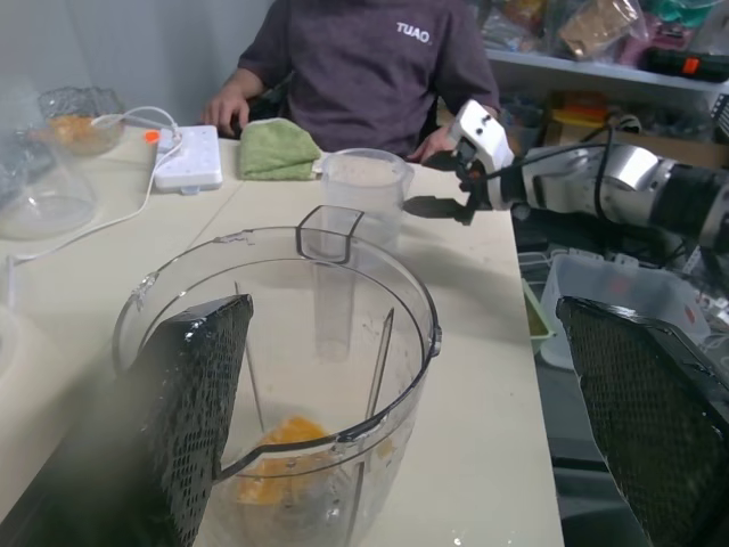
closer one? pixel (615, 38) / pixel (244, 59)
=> Pixel (244, 59).
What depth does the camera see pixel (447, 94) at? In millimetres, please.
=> 1019 millimetres.
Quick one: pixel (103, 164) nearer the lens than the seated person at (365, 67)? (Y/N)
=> Y.
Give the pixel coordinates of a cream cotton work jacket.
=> Not in the image.
